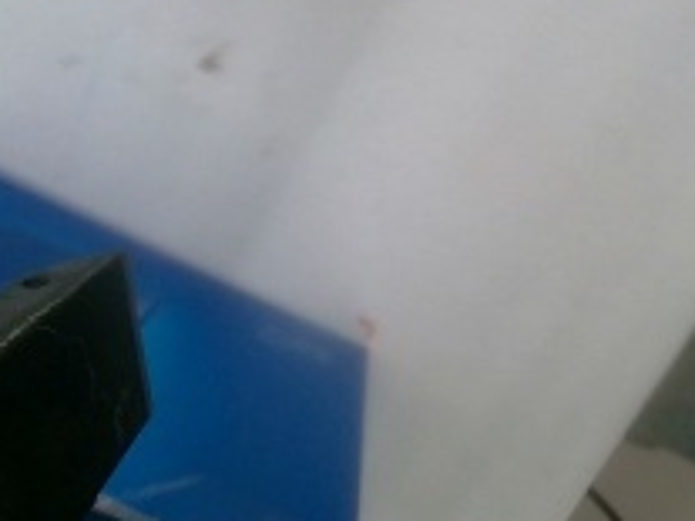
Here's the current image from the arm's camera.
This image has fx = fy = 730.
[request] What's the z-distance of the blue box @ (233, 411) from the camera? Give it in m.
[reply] Looks like 0.249 m.
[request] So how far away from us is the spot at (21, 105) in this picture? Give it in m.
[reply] 0.323 m.
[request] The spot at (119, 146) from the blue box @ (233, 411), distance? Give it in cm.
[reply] They're about 14.0 cm apart.
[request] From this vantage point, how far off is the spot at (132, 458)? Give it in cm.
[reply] Roughly 20.6 cm from the viewpoint.
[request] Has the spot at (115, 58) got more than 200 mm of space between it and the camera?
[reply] Yes.
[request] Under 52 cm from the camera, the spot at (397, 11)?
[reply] Yes.
